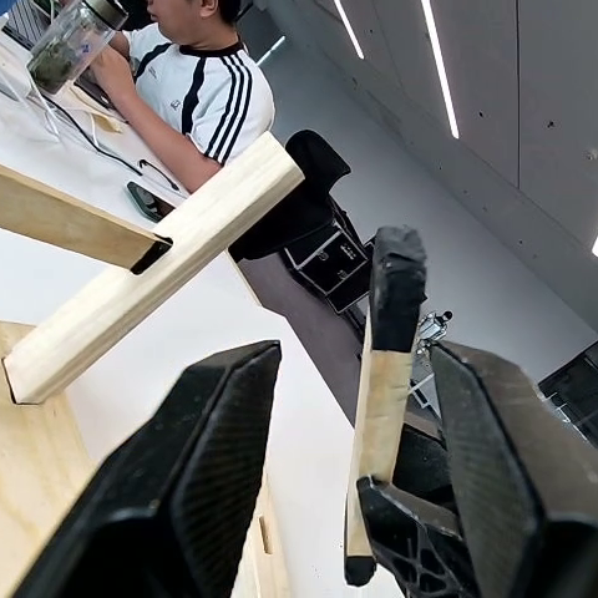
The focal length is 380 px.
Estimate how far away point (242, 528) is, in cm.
7.5
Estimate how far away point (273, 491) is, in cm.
39.4
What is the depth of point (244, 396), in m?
0.08
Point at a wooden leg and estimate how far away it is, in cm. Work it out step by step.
Pixel: (238, 196)
Opposite edges: (11, 390), (286, 156)
Size in pixels = √((286 - 11)² + (390 - 156)²) = 361 px
Physical size ≈ 21.5 cm
Distance = focal length × physical size / size in pixels = 380 × 21.5 / 361 = 22.6 cm
